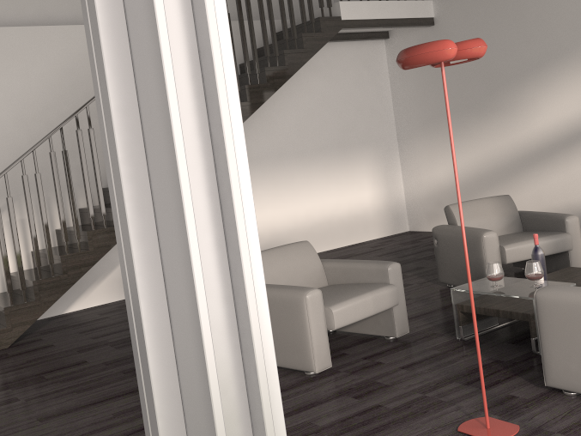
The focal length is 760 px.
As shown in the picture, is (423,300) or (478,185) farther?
(478,185)

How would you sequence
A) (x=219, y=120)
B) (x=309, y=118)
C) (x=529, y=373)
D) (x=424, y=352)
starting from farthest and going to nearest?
(x=309, y=118) > (x=424, y=352) > (x=529, y=373) > (x=219, y=120)

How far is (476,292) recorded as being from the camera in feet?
15.9

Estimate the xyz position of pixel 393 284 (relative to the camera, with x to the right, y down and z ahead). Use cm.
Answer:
(70, 45, 519)

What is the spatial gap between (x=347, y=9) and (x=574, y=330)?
595 cm

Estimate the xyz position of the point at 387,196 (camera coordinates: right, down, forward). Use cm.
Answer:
(134, -30, 1045)

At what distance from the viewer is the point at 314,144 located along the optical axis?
9.77 meters

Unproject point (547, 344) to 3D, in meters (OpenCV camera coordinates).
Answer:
(1.30, 0.64, 3.85)

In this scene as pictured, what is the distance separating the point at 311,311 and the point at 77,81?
464 cm

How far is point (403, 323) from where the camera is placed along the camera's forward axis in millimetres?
5249

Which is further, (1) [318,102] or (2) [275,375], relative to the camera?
(1) [318,102]

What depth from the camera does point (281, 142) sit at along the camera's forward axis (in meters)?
9.50

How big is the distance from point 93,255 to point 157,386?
5.96 m

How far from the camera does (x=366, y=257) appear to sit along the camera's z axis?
8944 mm

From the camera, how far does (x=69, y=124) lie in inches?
316

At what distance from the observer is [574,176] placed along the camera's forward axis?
8268 millimetres

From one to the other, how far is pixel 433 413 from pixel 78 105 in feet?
18.4

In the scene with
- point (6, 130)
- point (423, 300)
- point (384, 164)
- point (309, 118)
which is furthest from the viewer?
point (384, 164)

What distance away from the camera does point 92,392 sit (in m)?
5.06

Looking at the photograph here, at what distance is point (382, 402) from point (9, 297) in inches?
157

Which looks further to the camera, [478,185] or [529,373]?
[478,185]

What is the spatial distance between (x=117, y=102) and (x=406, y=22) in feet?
27.6

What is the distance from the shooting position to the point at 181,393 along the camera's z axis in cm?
147
